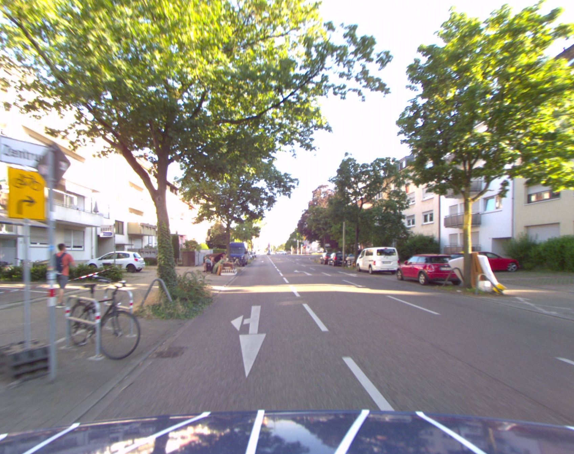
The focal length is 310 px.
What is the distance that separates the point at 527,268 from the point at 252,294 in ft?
62.5

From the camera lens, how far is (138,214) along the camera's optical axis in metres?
34.2

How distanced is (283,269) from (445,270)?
523 inches

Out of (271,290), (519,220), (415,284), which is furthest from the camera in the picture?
(519,220)

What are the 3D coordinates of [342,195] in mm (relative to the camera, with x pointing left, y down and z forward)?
(-4333, -2463, 25919)

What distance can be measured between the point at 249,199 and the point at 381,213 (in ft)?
30.7

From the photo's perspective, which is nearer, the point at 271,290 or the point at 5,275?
the point at 271,290

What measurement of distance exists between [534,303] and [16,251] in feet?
78.9

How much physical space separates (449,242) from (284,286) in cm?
2434

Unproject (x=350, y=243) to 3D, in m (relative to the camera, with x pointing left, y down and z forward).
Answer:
(-8.99, 2.51, 46.31)

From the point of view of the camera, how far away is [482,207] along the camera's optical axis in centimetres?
2757

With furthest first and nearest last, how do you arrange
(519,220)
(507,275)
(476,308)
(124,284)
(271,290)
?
(519,220)
(507,275)
(124,284)
(271,290)
(476,308)

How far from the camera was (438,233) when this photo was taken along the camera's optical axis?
111ft

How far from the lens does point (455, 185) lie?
43.8ft

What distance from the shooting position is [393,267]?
20.7 m

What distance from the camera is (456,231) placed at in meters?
30.9

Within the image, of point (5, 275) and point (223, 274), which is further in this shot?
point (223, 274)

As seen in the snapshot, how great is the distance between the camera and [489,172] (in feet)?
40.7

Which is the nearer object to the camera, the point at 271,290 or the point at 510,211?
the point at 271,290

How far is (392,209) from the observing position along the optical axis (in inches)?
901

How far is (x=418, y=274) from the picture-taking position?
1491cm

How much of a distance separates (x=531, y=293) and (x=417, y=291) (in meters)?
4.02

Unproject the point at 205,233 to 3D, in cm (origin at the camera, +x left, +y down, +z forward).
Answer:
(1997, 172, 7314)
